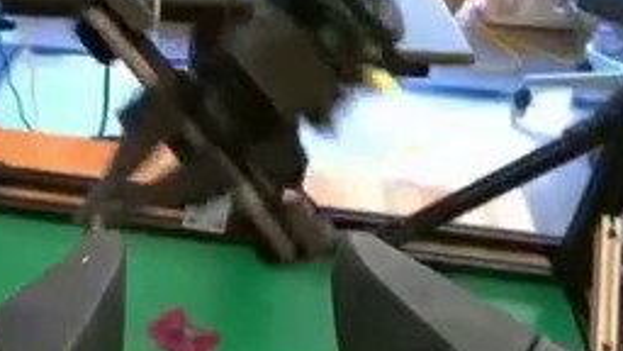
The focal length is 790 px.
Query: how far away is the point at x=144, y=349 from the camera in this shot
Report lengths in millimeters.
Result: approximately 780mm
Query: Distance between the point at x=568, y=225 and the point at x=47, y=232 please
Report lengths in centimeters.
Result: approximately 63.0cm
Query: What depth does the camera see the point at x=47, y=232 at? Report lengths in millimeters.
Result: approximately 891mm
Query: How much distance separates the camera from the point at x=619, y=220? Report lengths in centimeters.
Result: approximately 90.5cm
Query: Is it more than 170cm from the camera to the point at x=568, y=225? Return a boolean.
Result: false
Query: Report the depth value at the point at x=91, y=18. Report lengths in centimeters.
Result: approximately 39.5cm
